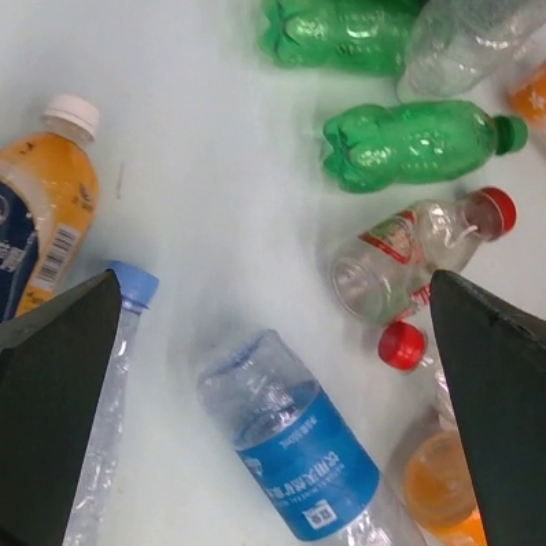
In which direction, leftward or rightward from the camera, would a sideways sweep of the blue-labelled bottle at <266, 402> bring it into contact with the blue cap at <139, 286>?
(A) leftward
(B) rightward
(A) leftward
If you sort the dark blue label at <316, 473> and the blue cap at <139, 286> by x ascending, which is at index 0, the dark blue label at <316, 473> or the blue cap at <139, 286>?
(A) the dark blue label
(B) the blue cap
(B) the blue cap
